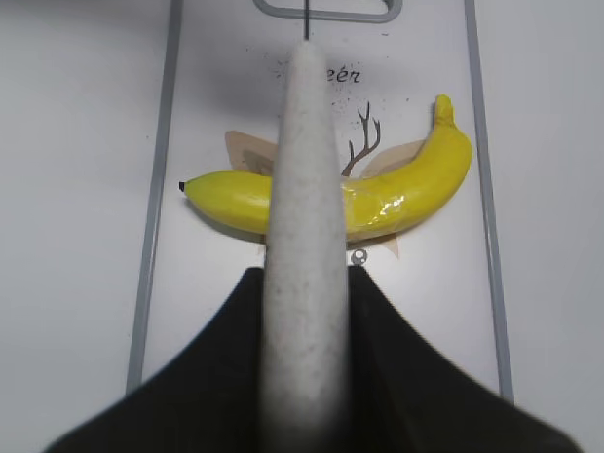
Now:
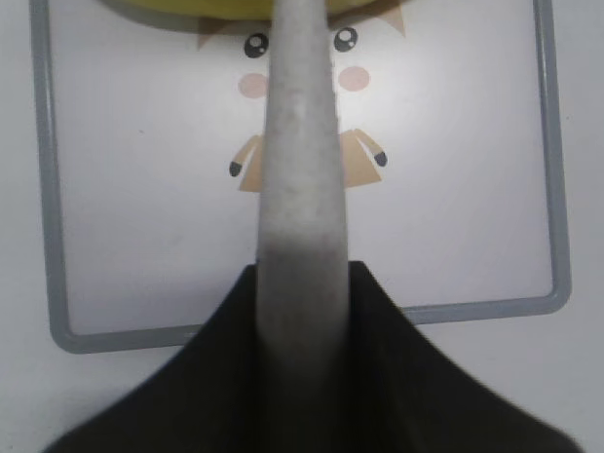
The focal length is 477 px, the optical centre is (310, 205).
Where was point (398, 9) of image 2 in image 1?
[395, 240]
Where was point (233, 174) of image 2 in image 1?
hidden
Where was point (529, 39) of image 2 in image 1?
[482, 269]
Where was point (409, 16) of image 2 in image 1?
[402, 245]
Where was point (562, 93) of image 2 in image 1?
[506, 308]
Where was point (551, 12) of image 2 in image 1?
[496, 253]
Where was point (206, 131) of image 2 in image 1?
hidden
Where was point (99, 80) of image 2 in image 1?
[187, 267]
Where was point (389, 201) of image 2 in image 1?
hidden
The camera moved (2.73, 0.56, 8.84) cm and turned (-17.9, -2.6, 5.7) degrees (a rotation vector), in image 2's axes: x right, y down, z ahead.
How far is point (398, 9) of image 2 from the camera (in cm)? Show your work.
Same point in image 1: (395, 240)
Lens distortion: small
With the camera's turn undone = (395, 240) rotated by (17.9, 2.6, -5.7) degrees = (416, 78)
Parallax in y = 78 − 9 = 69 px
Pixels from centre = 78 − 205 = -127 px
Depth = (focal length × move down − pixels from centre × move ahead) / parallax = (477 × 0.56 − (-127) × 8.84) / 69 = (267.12 − (-1122.68)) / 69 = 1389.8 / 69 = 20.1 cm
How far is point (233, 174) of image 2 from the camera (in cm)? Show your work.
Same point in image 1: hidden, so can't triangulate
Depth ≈ 20.4 cm
